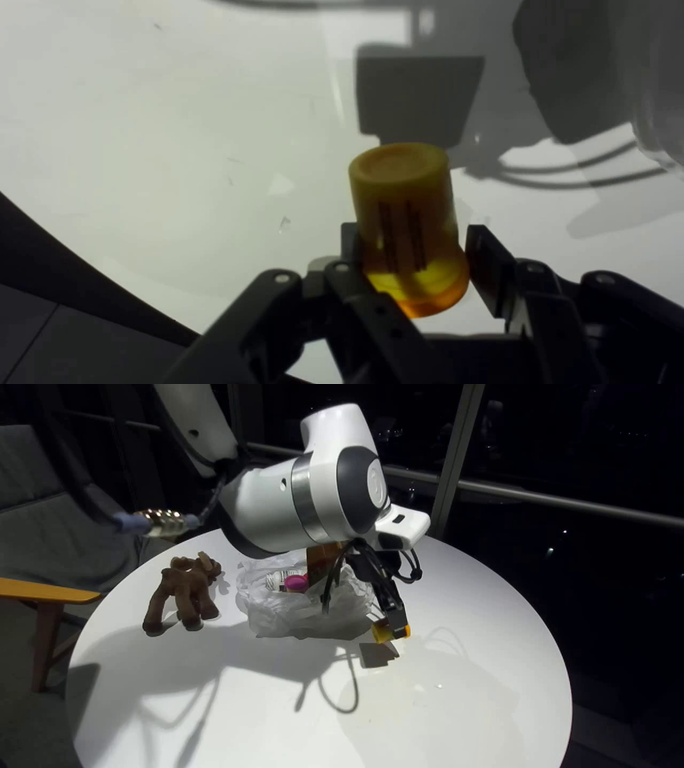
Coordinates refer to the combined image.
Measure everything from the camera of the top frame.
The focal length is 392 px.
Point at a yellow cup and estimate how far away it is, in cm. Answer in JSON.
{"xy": [406, 219], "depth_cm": 13.9}
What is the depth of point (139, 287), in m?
0.349
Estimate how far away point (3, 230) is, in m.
1.540
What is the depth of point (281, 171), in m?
0.245
